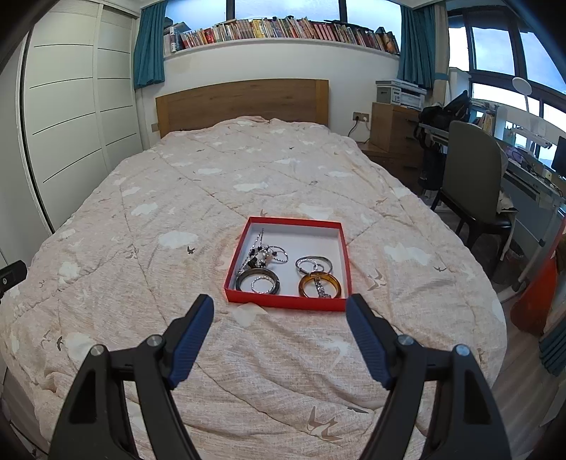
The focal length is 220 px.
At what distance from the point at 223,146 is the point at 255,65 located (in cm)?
98.2

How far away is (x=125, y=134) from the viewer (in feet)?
4.645

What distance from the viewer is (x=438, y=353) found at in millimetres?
61

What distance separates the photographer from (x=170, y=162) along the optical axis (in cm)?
103.1

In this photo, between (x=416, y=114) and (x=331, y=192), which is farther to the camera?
(x=416, y=114)

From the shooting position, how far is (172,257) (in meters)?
0.433

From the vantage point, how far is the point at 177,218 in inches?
21.87

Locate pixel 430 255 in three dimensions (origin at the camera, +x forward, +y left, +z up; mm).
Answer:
(402, -338, -37)

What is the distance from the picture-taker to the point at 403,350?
0.208ft

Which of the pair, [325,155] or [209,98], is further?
[209,98]

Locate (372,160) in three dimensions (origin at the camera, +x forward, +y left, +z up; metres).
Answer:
(1.618, -0.774, 0.654)

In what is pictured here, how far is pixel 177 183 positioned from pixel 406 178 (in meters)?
1.822

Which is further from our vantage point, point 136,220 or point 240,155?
point 240,155

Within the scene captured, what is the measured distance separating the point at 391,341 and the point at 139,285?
0.449 meters

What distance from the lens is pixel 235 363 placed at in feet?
0.823

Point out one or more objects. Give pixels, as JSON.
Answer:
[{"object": "dark bangle", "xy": [257, 280]}, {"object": "amber bangle", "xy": [319, 286]}]

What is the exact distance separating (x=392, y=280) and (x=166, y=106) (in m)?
2.140

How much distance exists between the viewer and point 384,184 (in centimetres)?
69.1
